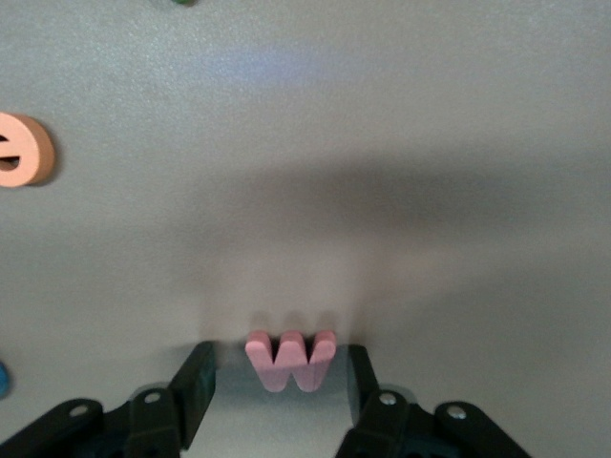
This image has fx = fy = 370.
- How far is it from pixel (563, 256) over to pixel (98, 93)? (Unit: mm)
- 182 mm
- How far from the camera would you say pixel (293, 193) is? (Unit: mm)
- 137 mm
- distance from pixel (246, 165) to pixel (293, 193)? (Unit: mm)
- 20 mm
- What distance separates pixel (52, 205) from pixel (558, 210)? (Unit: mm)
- 191 mm
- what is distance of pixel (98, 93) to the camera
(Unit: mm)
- 128 mm
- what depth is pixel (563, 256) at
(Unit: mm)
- 141 mm
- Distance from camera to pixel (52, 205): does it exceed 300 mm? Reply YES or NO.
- NO
